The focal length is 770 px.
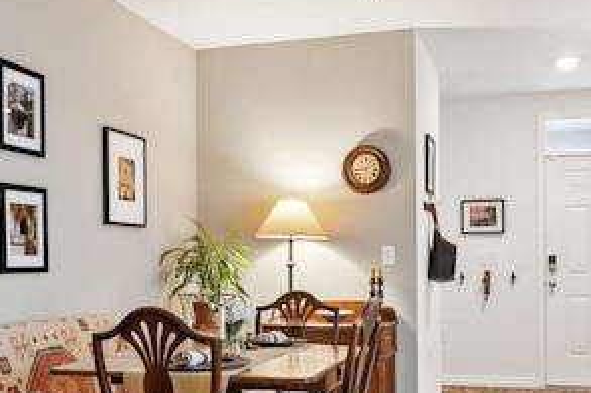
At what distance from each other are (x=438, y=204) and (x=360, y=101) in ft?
7.06

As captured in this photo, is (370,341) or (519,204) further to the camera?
(519,204)

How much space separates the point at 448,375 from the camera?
22.2ft

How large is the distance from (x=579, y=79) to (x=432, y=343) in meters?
2.52

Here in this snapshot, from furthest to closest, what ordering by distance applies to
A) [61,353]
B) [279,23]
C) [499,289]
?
1. [499,289]
2. [279,23]
3. [61,353]

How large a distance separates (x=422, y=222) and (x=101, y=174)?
2.07 meters

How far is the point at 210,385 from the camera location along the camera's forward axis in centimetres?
231

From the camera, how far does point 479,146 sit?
22.5 feet

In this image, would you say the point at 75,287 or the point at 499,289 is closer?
the point at 75,287

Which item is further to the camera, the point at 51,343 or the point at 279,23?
the point at 279,23

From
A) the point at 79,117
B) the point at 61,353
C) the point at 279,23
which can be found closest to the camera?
the point at 61,353

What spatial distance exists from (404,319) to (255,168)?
1397 mm

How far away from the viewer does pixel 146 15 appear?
180 inches

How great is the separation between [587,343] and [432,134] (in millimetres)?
2491

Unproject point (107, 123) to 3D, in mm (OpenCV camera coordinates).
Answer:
(-1013, -384, 4233)

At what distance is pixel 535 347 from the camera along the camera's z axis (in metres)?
6.60

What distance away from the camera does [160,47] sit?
4.84 m

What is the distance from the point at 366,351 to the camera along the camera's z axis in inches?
111

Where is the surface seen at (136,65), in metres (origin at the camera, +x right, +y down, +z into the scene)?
(-0.92, -0.75, 4.55)

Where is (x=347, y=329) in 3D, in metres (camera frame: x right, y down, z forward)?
(0.29, 0.75, 4.23)

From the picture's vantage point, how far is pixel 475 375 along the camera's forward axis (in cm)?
671

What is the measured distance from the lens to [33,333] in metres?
3.28

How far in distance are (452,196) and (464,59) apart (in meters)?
1.68
